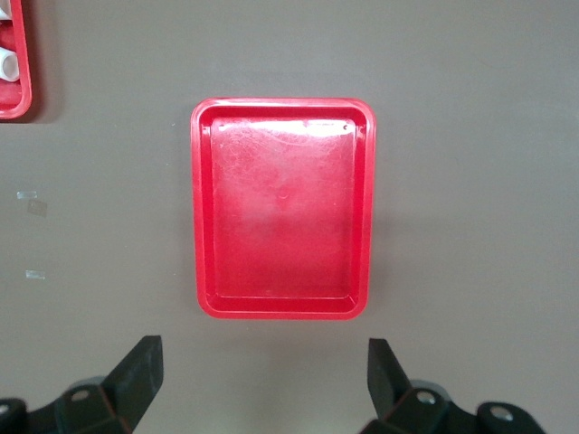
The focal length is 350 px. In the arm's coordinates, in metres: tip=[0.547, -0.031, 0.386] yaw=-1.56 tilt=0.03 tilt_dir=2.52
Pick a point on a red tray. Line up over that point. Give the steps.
Red tray: pixel (284, 166)
Spot straight below the gripper: (287, 221)
Offset right in the image ≈ -0.002 m
Offset up in the image ≈ 0.085 m
Image right, in the arm's axes = (cos(yaw), sin(yaw)) = (cos(-1.56), sin(-1.56)) = (0.011, -1.000)
Image up, in the arm's axes = (-sin(yaw), cos(yaw)) = (1.000, 0.011)
Move = offset right × image right + offset up × image up = -0.002 × (0.011, -1.000) + 0.085 × (1.000, 0.011) = (0.085, 0.003) m
Target = tip + move = (0.547, -0.031) + (0.085, 0.003) = (0.632, -0.028) m
Length of the move = √(0.085² + 0.003²) = 0.085 m
Lined up already (within 0.02 m)? 0.085 ≥ 0.02, so no
